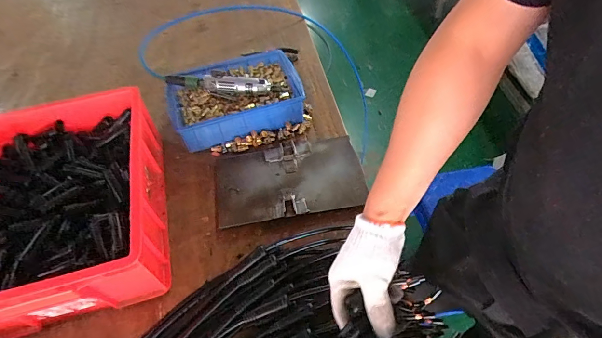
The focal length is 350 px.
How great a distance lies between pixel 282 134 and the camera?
79.5cm

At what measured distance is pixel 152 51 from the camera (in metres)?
1.02

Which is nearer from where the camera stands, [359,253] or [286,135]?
[359,253]

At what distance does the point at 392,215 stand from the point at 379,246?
4.0cm

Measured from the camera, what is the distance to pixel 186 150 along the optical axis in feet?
2.57

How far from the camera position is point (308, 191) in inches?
27.06

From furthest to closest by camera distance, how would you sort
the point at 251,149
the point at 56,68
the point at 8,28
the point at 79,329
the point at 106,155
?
the point at 8,28 → the point at 56,68 → the point at 251,149 → the point at 106,155 → the point at 79,329

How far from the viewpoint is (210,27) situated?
112.3cm

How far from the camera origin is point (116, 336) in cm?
53.8

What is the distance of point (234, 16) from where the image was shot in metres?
1.09

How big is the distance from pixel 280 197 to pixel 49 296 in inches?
15.23

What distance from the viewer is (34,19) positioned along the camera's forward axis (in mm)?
1182

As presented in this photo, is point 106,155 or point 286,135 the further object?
point 286,135

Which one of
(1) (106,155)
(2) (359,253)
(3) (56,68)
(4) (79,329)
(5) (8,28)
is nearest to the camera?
(2) (359,253)

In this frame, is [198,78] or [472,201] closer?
[472,201]

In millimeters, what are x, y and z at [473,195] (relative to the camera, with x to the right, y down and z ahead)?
(283, 44, 569)

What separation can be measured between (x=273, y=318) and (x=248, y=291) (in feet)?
0.20

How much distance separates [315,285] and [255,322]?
0.11 metres

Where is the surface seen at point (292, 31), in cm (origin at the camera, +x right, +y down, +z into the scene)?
(-2.7, -43.5, 109.6)

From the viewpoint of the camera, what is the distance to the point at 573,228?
0.959 ft

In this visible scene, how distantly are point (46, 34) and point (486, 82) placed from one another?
4.392 ft

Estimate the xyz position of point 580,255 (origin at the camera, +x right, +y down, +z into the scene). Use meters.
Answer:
(0.240, 0.074, 0.298)

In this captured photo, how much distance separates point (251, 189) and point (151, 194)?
19.0 centimetres
